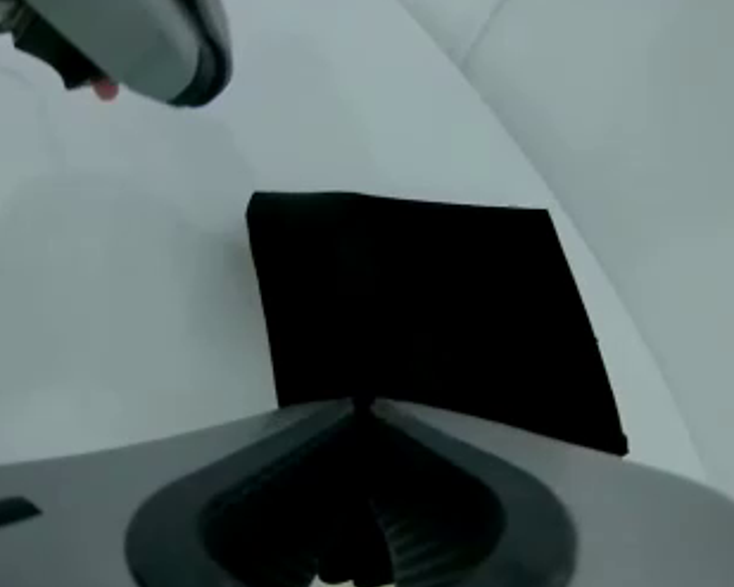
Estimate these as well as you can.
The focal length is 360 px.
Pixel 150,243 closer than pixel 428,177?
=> Yep
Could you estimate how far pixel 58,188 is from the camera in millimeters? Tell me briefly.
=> From the viewpoint of this photo, pixel 58,188 is 174 mm away.
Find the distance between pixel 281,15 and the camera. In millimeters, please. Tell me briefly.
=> The depth of pixel 281,15 is 363 mm.
